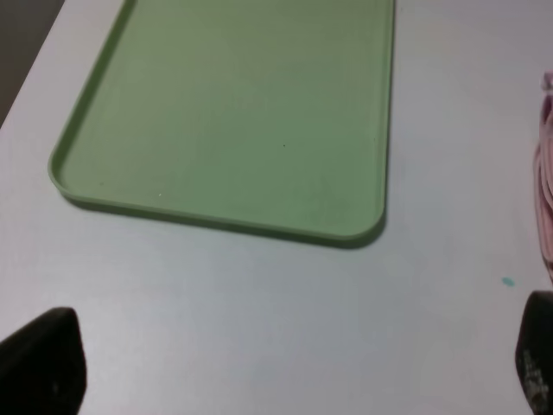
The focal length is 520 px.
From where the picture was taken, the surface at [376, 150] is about 43.2 centimeters away.
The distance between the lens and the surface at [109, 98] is 44.6 centimeters.
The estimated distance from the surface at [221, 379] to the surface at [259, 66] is 28.0 centimeters.
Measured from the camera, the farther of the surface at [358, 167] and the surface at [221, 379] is the surface at [358, 167].
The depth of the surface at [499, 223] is 40.5 centimeters.
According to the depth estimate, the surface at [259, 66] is 47.8 centimeters from the camera.
